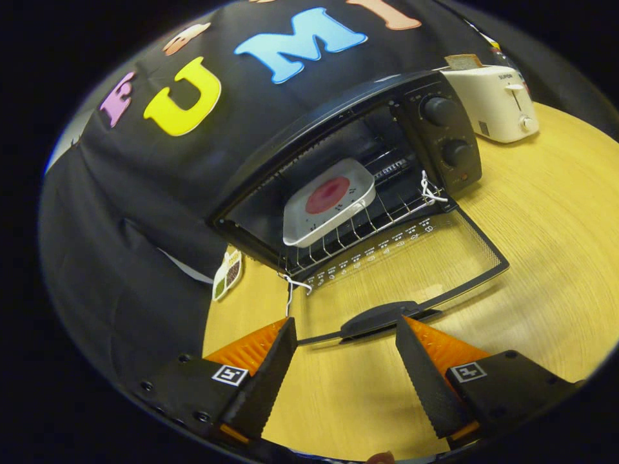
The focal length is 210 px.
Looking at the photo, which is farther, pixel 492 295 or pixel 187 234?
pixel 187 234

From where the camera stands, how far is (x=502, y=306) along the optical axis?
4.70 inches

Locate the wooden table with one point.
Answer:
[575,258]

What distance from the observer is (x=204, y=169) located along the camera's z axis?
677 mm

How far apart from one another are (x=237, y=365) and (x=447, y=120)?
0.878 feet

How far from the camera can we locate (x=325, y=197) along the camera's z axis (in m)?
0.30

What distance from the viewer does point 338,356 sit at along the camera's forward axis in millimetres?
212

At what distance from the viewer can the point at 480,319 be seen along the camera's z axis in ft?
0.43

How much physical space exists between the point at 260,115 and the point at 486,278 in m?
0.72

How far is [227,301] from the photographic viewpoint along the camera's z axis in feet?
1.61

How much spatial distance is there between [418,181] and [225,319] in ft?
1.74

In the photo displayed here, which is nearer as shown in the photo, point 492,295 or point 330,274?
point 492,295

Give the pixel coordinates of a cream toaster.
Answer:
[498, 100]

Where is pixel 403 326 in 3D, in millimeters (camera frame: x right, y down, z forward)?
(61, 75, 118)

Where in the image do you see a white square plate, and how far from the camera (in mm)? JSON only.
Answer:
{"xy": [329, 201], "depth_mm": 289}

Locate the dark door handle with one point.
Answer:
(381, 317)

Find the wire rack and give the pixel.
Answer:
[374,222]

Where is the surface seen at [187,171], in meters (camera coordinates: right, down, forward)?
(-0.492, -0.265, 0.678)

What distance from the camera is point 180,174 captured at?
0.68 m

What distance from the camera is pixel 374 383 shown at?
159 mm

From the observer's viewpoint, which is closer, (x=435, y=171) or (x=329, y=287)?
(x=435, y=171)

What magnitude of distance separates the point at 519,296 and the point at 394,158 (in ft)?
0.92
